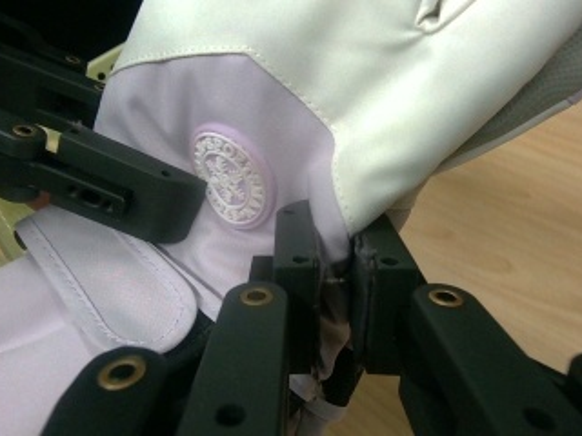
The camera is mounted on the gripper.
In the real scene, the spot at pixel (286,120) and the spot at pixel (111,124) are separated by 6 cm, point to point.
The camera is separated from the spot at pixel (111,124) by 11 cm.
The spot at pixel (524,189) sits 29 cm from the camera.
The camera is separated from the spot at pixel (568,111) by 33 cm.
The difference in camera distance, the spot at pixel (60,88) minus the spot at pixel (361,39), is 6 cm.
The estimated distance from the spot at pixel (11,122) to the spot at pixel (568,111) is 39 cm.
